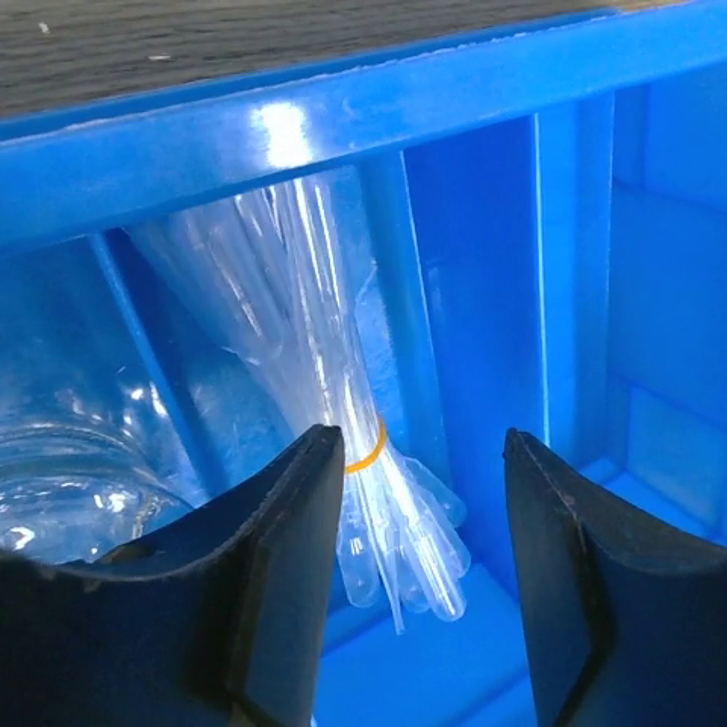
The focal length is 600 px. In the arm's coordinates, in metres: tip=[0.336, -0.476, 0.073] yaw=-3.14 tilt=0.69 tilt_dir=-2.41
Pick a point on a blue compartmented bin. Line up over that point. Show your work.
Blue compartmented bin: at (612, 203)
Spot straight below the gripper: (377, 401)
Error right in the picture ≈ 0.108 m
Error up in the picture ≈ 0.042 m
Picture right, in the arm's axes = (cos(yaw), sin(yaw)) = (cos(-3.14), sin(-3.14)) = (-1.000, -0.002)
Picture up, in the arm's axes = (-sin(yaw), cos(yaw)) = (0.002, -1.000)
Move = error right × picture right + error up × picture up = 0.108 × (-1.000, -0.002) + 0.042 × (0.002, -1.000) = (-0.108, -0.042) m
Target = tip + move = (0.336, -0.476) + (-0.108, -0.042) = (0.228, -0.518) m
Length of the move = √((-0.108)² + (-0.042)²) = 0.116 m
Lined up to begin with (within 0.02 m)? 0.116 ≥ 0.02, so no
